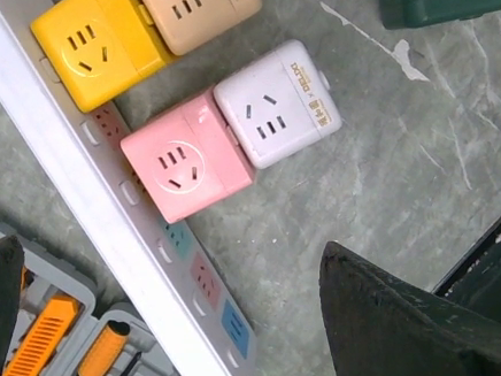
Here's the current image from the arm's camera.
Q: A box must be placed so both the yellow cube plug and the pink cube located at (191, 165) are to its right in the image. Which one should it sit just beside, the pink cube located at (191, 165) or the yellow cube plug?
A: The yellow cube plug.
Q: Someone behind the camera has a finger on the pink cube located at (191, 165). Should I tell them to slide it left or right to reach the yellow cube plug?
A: Left.
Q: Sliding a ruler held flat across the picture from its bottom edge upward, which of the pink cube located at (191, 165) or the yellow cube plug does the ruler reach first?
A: The pink cube.
